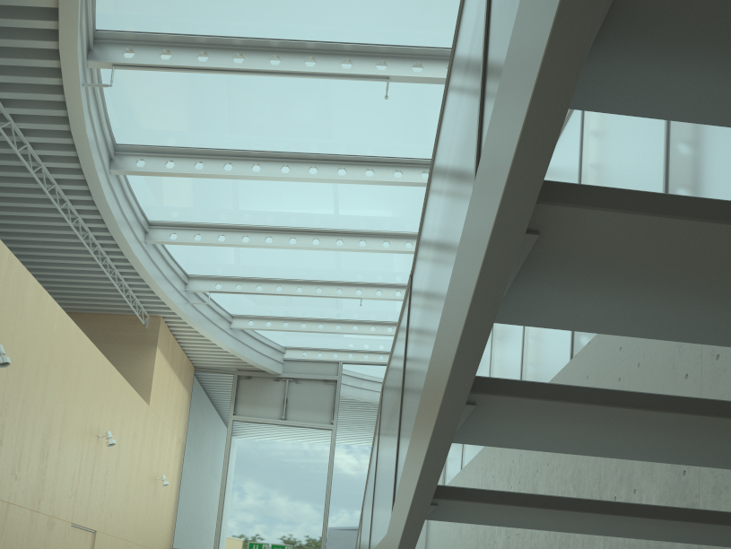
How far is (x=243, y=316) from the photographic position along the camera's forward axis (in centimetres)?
1338

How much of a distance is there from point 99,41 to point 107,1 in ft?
1.52

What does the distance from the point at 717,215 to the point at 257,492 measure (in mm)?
13531

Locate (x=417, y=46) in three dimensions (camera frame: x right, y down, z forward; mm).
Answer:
(436, -1823, 7145)

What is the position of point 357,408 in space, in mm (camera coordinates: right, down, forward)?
(-159, 2527, 14635)

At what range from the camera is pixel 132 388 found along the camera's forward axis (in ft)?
34.5

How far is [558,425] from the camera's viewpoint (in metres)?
1.77

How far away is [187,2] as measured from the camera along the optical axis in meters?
6.74

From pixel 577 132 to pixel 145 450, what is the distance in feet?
24.9

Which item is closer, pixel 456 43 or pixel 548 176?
pixel 456 43

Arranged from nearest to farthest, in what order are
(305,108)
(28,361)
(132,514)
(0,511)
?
1. (0,511)
2. (28,361)
3. (305,108)
4. (132,514)

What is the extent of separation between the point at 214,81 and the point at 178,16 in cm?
80

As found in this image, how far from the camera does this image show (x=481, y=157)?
4.57ft

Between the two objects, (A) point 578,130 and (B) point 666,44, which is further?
(A) point 578,130

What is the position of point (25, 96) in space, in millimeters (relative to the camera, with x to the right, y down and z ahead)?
(-2822, -1407, 7003)

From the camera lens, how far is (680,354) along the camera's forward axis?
13.4 ft

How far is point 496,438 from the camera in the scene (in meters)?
1.93

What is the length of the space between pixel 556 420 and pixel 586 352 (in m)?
4.20

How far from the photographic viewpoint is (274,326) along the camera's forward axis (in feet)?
44.0

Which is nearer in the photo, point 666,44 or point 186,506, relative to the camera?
point 666,44

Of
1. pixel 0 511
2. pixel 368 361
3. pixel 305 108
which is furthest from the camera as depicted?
pixel 368 361

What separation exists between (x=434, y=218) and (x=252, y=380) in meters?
12.9

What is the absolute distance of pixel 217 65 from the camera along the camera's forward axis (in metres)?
7.07
